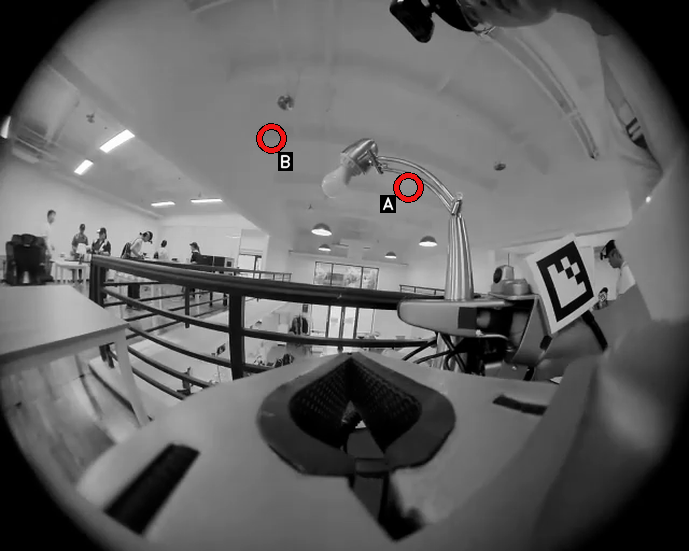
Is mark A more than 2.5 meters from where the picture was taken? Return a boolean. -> True
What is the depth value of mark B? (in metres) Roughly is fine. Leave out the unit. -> 2.6
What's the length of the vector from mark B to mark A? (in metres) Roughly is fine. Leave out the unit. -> 3.5
